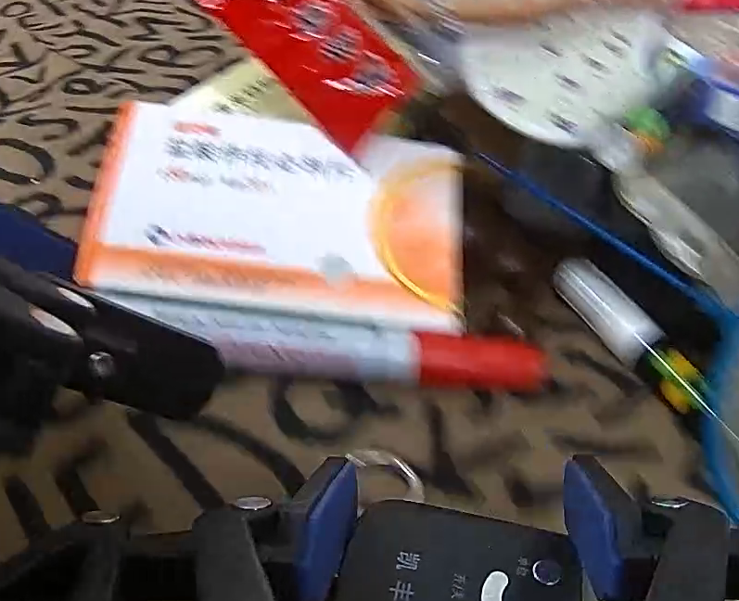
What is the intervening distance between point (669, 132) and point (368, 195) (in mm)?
101

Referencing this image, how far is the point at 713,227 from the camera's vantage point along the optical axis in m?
0.187

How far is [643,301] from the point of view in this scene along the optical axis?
23.1cm

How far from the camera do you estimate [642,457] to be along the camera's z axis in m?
0.189

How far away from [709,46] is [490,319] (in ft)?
0.669

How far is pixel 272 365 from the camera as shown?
0.630 ft

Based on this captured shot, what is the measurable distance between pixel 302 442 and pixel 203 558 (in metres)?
0.096

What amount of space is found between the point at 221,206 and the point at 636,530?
0.489 ft

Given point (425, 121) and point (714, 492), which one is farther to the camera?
point (425, 121)

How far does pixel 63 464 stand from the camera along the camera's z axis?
0.517 feet

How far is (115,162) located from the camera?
19.9 centimetres

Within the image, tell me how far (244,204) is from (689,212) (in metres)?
0.131

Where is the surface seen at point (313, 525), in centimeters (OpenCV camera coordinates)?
(-0.9, 3.3, 10.0)

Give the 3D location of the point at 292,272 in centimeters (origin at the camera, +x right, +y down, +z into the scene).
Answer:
(-2.2, -0.8, 19.7)

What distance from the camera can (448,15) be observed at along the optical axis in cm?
21.2

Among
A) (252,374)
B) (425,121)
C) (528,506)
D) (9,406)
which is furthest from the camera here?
(425,121)

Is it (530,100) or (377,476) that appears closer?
(377,476)

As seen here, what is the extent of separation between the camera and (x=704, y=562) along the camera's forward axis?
71 millimetres

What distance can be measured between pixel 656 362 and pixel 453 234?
0.254 ft

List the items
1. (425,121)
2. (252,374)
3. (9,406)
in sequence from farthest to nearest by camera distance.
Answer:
(425,121) > (252,374) > (9,406)

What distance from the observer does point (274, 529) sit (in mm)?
98

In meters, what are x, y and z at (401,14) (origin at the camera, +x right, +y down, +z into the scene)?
(0.008, -0.089, 0.203)
